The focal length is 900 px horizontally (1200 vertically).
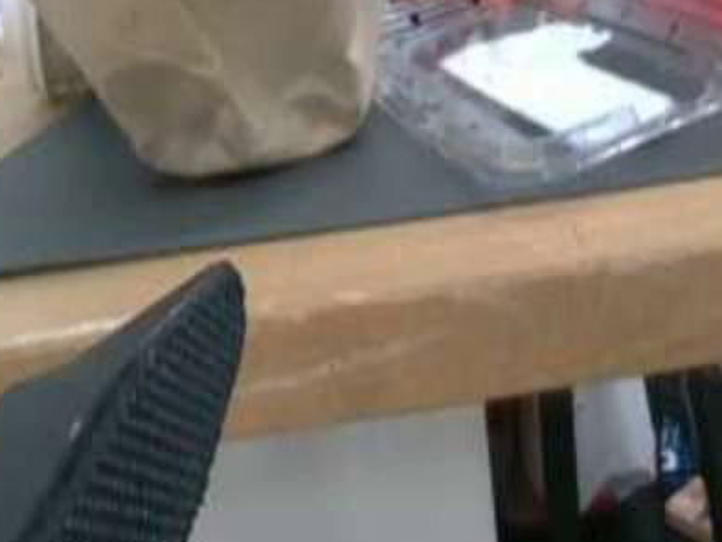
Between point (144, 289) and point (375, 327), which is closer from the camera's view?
point (375, 327)

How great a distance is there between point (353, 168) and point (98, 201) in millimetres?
75

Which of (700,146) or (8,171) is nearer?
(700,146)

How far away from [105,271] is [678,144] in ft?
0.473

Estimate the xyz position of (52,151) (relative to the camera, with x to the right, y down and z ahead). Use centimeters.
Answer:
(-10.3, -3.1, 33.3)

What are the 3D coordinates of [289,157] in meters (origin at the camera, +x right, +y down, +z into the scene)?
(-0.018, -0.024, 0.264)

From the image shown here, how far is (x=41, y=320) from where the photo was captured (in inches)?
8.05

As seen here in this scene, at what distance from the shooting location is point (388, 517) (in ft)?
3.182

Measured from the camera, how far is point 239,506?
3.195ft

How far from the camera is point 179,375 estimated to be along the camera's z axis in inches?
4.08

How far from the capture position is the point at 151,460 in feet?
0.325

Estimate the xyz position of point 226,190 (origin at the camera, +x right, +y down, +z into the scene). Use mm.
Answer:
(-35, -17, 259)

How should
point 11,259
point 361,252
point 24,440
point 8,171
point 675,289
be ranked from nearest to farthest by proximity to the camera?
point 24,440 → point 675,289 → point 361,252 → point 11,259 → point 8,171

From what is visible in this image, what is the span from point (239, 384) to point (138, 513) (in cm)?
9.8

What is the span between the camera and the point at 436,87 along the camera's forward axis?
310 millimetres

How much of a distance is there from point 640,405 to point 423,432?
1.220ft

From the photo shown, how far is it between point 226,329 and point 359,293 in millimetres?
75

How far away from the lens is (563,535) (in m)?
1.106

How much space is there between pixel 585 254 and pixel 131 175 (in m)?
0.158

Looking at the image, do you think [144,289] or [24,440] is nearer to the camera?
[24,440]

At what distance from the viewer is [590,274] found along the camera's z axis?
18.1cm

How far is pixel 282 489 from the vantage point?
96.6 cm

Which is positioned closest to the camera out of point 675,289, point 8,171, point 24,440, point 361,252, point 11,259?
point 24,440
